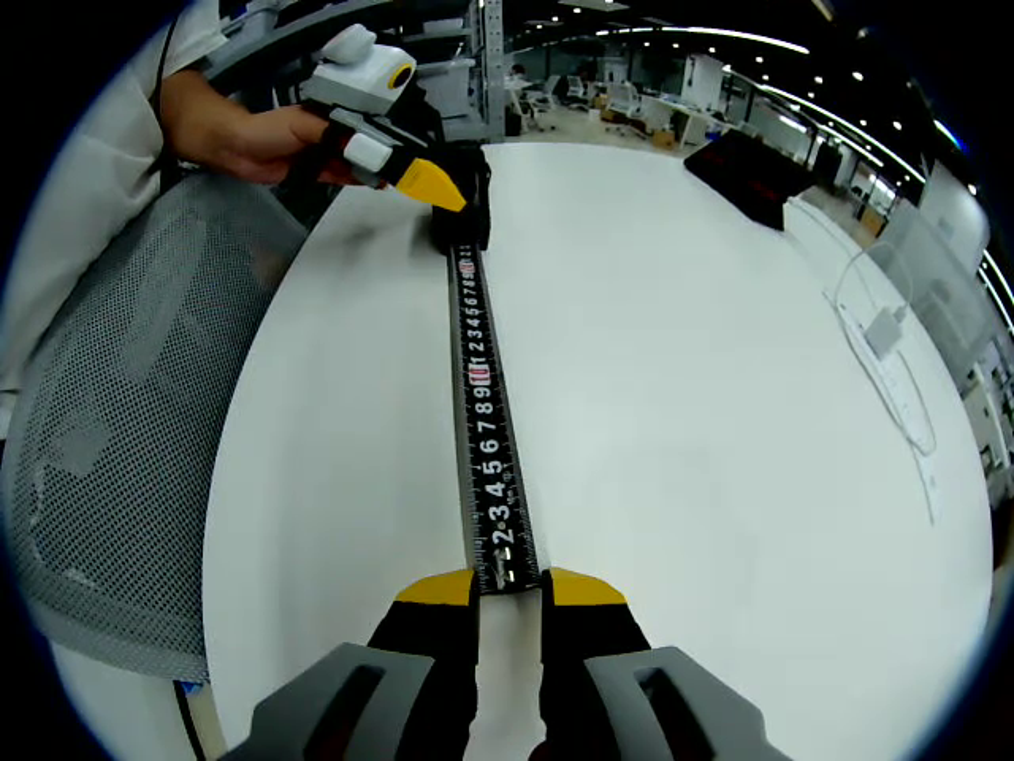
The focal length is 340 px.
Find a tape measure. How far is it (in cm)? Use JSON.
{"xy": [504, 563], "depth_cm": 11.4}
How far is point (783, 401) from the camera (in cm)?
17.3
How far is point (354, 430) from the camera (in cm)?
16.4
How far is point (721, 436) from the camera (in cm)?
16.1
